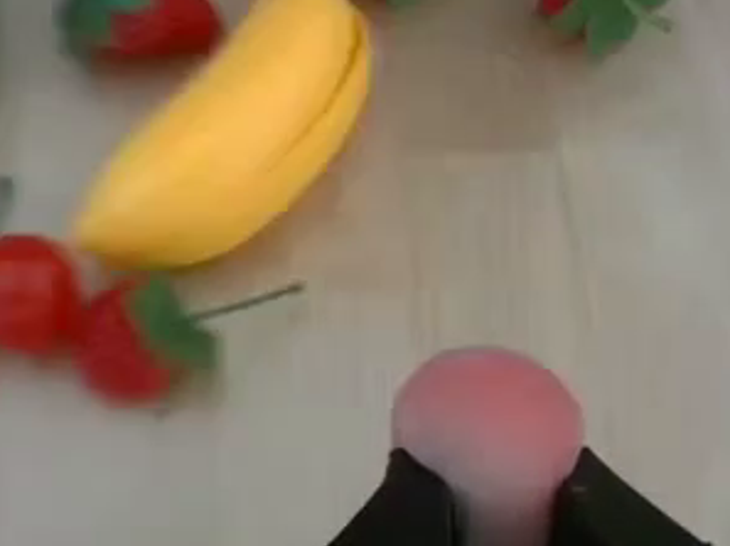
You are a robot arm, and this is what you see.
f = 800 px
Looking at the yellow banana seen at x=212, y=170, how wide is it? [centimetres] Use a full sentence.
The yellow banana seen at x=212, y=170 has a width of 3.4 cm.
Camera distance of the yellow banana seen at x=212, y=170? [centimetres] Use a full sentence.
The estimated depth of the yellow banana seen at x=212, y=170 from the camera is 16.9 cm.
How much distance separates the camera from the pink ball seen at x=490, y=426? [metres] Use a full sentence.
From the viewpoint of this photo, the pink ball seen at x=490, y=426 is 0.094 m away.
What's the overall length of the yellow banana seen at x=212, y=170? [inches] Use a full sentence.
Lengthwise, the yellow banana seen at x=212, y=170 comes in at around 3.2 in.
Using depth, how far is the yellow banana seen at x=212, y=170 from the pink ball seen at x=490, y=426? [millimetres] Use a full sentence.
The Euclidean distance from the yellow banana seen at x=212, y=170 to the pink ball seen at x=490, y=426 measures 102 mm.
